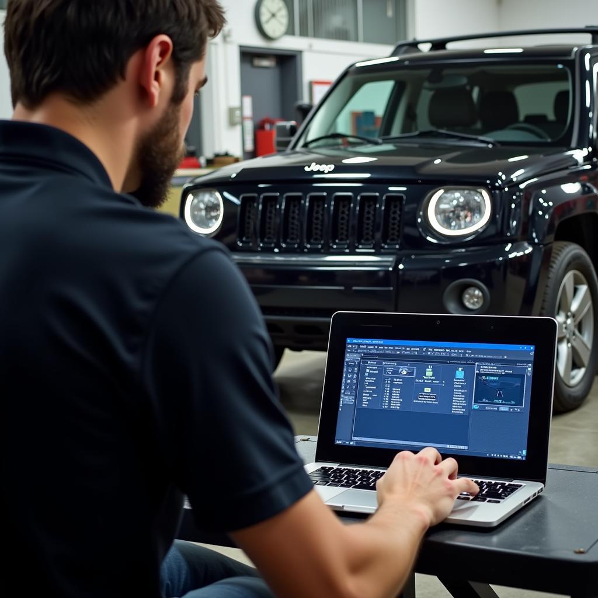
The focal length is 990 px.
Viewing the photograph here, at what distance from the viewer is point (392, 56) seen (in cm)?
529

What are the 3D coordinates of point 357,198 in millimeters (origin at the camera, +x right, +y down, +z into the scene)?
(231, -397, 3936)

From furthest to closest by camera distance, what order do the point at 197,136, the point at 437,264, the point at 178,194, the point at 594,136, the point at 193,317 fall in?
the point at 197,136 → the point at 178,194 → the point at 594,136 → the point at 437,264 → the point at 193,317

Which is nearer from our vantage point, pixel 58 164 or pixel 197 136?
pixel 58 164

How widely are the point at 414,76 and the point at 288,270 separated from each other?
1595mm

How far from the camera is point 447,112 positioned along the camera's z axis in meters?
4.89

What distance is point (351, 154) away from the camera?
4.35m

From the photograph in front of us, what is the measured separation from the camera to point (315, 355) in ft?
18.7

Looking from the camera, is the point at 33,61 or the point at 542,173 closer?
the point at 33,61

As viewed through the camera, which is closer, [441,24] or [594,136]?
[594,136]

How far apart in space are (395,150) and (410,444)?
2901 millimetres

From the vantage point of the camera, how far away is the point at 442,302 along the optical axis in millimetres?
3725

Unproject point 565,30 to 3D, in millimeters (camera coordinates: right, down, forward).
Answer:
(1336, -1348, 4969)

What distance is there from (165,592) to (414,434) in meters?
0.46

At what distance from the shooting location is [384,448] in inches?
64.2

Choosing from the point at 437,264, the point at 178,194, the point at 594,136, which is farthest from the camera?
the point at 178,194

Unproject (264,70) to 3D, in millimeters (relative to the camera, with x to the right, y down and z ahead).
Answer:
(-465, -3060, 13273)

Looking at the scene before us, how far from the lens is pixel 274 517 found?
95cm

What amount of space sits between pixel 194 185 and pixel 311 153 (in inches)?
22.3

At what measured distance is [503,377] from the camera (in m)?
1.61

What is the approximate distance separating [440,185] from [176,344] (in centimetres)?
299

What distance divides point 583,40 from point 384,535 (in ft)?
52.1

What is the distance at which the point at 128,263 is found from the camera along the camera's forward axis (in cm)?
93
